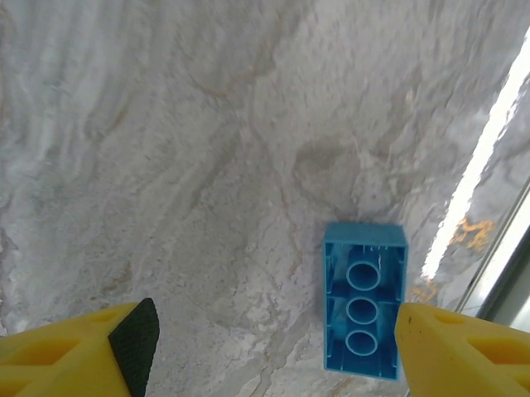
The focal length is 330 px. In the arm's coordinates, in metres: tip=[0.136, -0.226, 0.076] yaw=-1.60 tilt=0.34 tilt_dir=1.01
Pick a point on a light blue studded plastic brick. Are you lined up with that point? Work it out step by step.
Light blue studded plastic brick: pixel (365, 255)
Where the gripper would land: (314, 237)
Error right in the picture ≈ 0.023 m
Error up in the picture ≈ 0.002 m
Picture right, in the arm's axes = (cos(yaw), sin(yaw)) = (cos(-1.60), sin(-1.60)) = (-0.029, -1.000)
Picture up, in the arm's axes = (-sin(yaw), cos(yaw)) = (1.000, -0.029)
Move = error right * picture right + error up * picture up = 0.023 * (-0.029, -1.000) + 0.002 * (1.000, -0.029) = (0.001, -0.023) m
New position = tip + move = (0.136, -0.226) + (0.001, -0.023) = (0.137, -0.249) m
Distance to move = sqrt(0.001^2 + (-0.023)^2) = 0.023 m
Lined up (within 0.02 m)? 0.023 >= 0.02, so no
